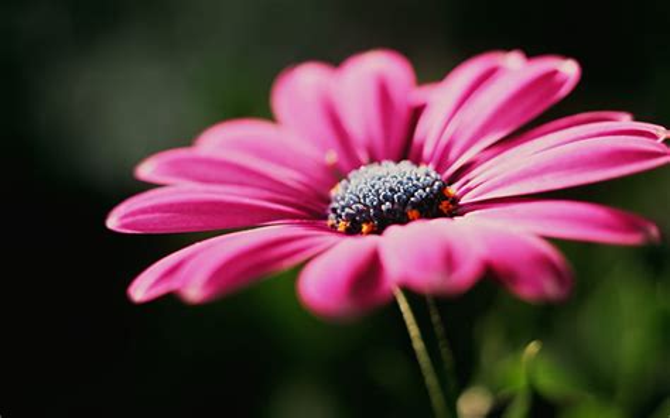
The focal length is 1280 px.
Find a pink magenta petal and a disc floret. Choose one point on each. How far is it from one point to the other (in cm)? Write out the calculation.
Pink magenta petal: pixel (231, 261), depth ≈ 12.7 cm
Disc floret: pixel (388, 196), depth ≈ 15.8 cm
Difference in the image plane ≈ 1.8 cm
Depth difference = 15.8 - 12.7 = 3.1 cm
Total distance = sqrt(difference in the image plane^2 + depth difference^2) = sqrt(1.8^2 + 3.1^2) = 3.6 cm
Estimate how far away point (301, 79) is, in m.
0.186
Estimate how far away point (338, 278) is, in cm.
12.1
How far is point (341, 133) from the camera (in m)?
0.179
